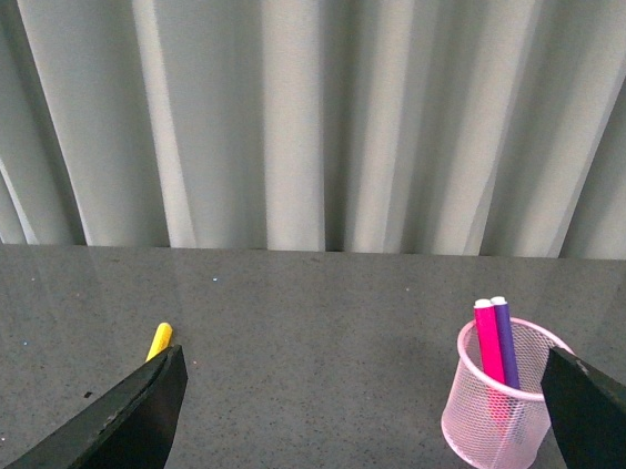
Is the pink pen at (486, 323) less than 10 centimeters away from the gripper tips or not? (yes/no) no
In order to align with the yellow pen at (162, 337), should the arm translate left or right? left
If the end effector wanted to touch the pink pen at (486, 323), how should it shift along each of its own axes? right by 11.6 centimeters, down by 12.9 centimeters and forward by 18.8 centimeters
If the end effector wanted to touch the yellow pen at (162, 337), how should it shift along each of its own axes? left by 17.3 centimeters, down by 22.4 centimeters and forward by 29.1 centimeters
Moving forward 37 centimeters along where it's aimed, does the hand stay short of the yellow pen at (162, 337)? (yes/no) no
